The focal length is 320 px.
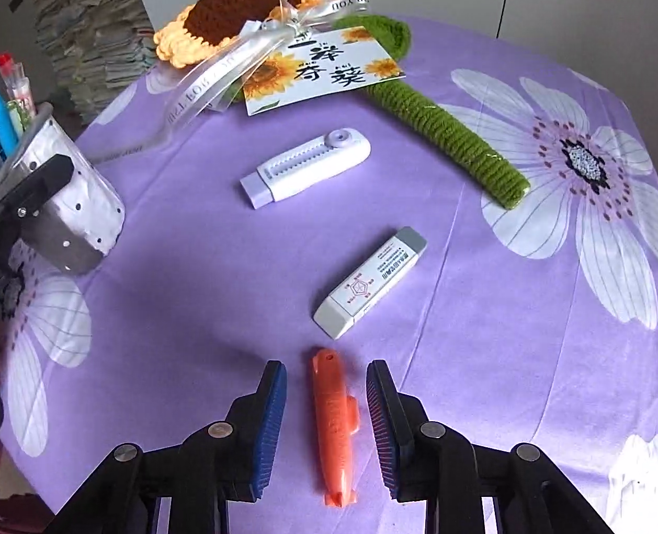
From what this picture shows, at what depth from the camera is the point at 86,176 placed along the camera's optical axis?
0.473 ft

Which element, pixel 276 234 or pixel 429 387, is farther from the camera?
pixel 276 234

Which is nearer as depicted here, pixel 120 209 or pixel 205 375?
pixel 205 375

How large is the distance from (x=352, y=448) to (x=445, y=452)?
0.214 ft

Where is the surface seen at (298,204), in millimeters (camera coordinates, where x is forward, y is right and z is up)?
(177, -17, 35)

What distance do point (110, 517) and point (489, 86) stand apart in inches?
13.30

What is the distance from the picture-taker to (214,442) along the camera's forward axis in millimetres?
67

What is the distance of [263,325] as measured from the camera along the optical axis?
146mm

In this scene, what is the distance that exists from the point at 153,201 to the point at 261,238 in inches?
3.47

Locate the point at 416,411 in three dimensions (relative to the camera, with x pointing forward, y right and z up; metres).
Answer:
(0.084, 0.025, -0.041)

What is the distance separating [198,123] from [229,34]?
0.342 feet

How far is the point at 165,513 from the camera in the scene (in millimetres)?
103

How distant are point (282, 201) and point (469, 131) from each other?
11.8cm

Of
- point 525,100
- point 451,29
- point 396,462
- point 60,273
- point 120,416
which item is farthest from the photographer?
point 451,29

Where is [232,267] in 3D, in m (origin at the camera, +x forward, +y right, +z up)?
(0.161, -0.050, 0.000)

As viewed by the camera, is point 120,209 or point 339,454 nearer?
point 339,454

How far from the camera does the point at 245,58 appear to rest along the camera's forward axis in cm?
18.3

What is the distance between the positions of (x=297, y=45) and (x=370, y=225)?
0.545 ft

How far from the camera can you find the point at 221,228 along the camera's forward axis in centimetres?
17.3

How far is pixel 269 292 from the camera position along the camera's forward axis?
153 mm

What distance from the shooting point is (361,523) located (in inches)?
4.03

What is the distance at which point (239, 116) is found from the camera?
0.220m

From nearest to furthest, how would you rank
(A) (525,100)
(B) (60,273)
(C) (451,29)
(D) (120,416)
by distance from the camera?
(D) (120,416)
(B) (60,273)
(A) (525,100)
(C) (451,29)
